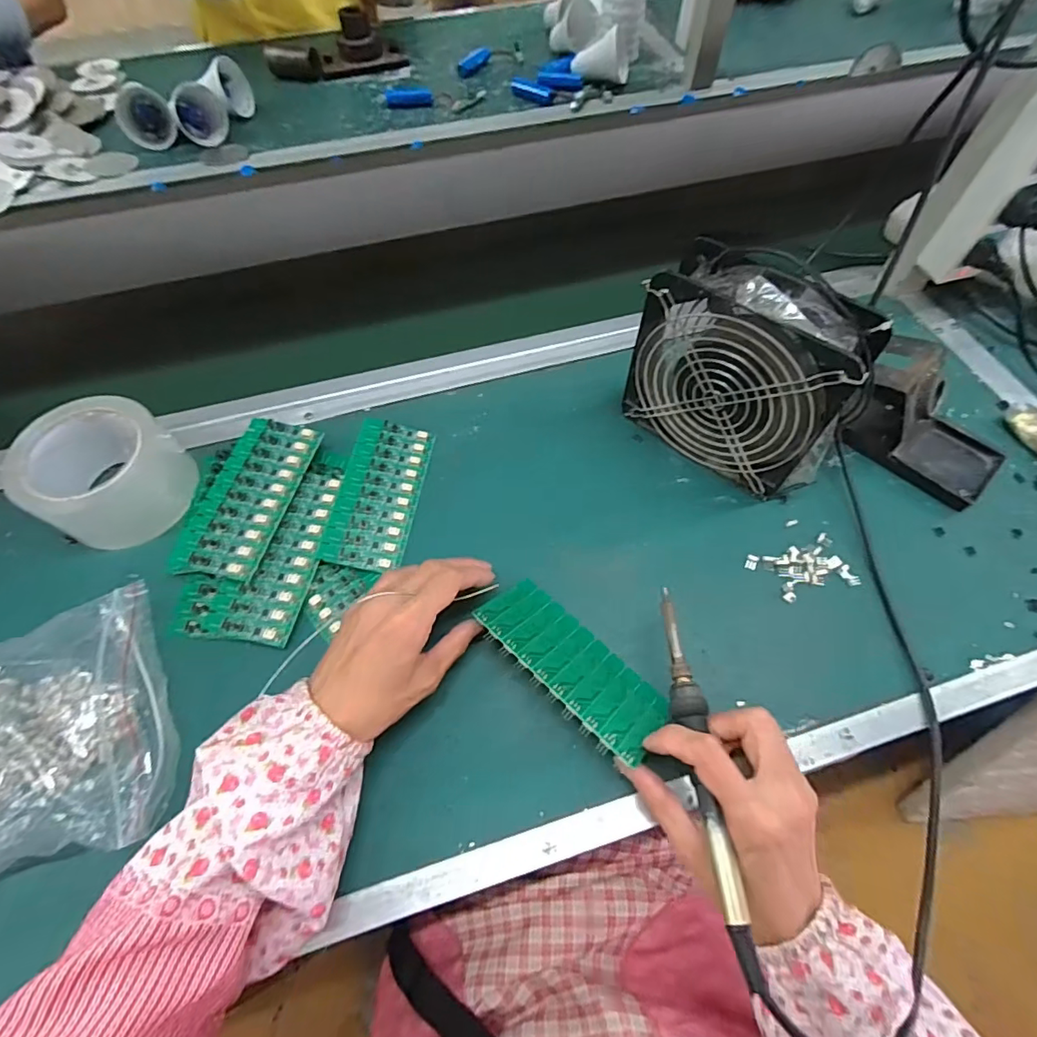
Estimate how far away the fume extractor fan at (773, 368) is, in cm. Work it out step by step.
Opposite edges: (645, 286), (844, 407)
True span ≈ 17.5 cm
Apparent span = √((844 − 645)² + (407 − 286)²) = 233 px
Focal length ≈ 520 px
Depth = focal length × true span ÷ apparent span = 520 × 17.5 ÷ 233 = 39.1 cm
